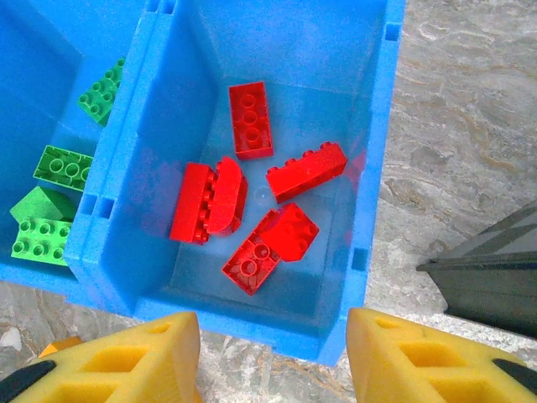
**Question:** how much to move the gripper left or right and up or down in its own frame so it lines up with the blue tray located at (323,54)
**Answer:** 4.3 centimeters right; 6.7 centimeters up

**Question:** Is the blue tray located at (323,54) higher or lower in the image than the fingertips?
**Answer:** Higher

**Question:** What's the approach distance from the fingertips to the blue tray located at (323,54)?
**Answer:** About 21.5 centimeters

